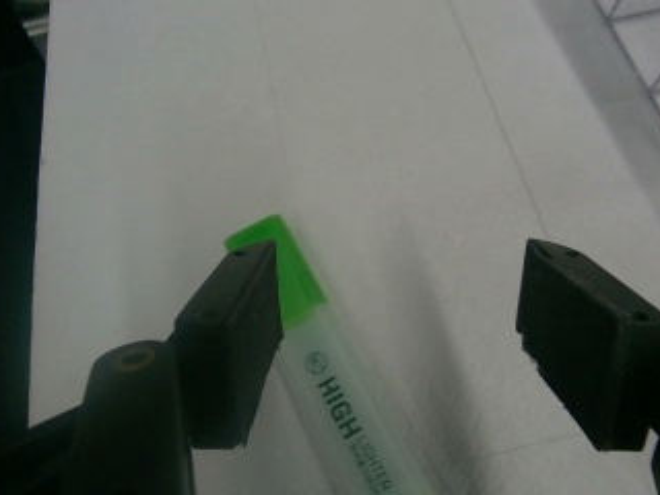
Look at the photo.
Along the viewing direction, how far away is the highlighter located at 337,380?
Around 14.4 cm.

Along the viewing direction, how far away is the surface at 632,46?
Around 18.7 cm.

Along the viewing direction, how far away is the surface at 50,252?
Around 19.0 cm.

